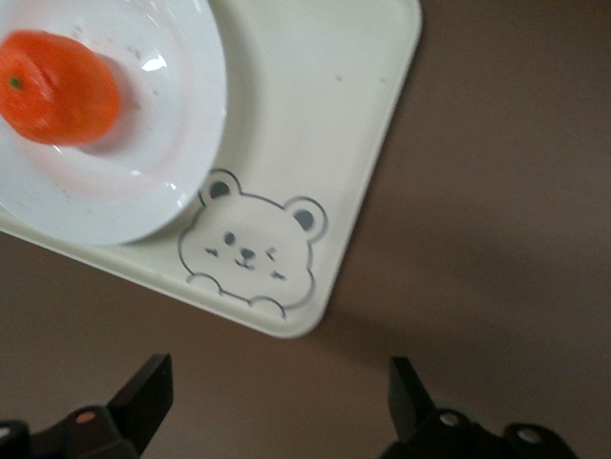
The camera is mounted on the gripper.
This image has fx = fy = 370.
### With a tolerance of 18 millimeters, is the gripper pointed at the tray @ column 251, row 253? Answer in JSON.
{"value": false}

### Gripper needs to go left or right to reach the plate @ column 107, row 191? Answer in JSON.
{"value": "left"}

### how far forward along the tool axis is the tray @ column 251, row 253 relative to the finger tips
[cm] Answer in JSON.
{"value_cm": 13.0}

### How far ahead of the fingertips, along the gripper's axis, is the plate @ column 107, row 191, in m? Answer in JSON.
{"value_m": 0.146}

